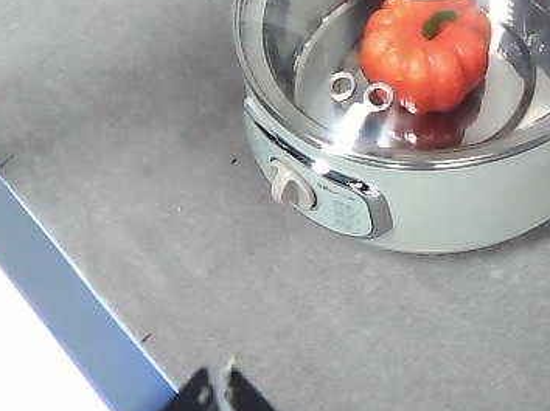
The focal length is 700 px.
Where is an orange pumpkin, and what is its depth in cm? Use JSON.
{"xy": [424, 47], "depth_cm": 42.6}
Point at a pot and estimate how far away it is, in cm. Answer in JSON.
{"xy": [465, 179], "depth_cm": 37.4}
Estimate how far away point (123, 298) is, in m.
0.540
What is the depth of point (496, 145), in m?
0.366
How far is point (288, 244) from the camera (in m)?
0.523
